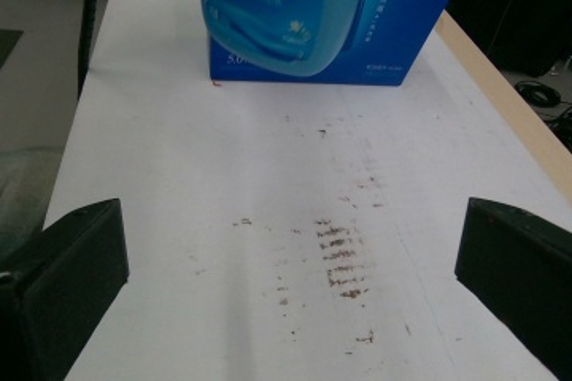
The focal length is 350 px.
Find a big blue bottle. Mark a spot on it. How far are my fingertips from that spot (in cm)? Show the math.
Where the fingertips would meet: at (287, 209), depth ≈ 11.2 cm
Big blue bottle: at (285, 34), depth ≈ 14.9 cm
Forward = object depth - fingertip depth = 14.9 - 11.2 = 3.7 cm
Right of the fingertips ≈ 0.2 cm
Down from the fingertips ≈ -7.4 cm
Total distance = sqrt(forward^2 + right^2 + down^2) = sqrt(3.7^2 + 0.2^2 + (-7.4)^2) = 8.3 cm
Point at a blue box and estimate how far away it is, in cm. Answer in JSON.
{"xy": [394, 23], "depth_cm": 37.2}
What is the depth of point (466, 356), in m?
0.250
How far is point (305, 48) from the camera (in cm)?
15.2
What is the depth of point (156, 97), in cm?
37.7
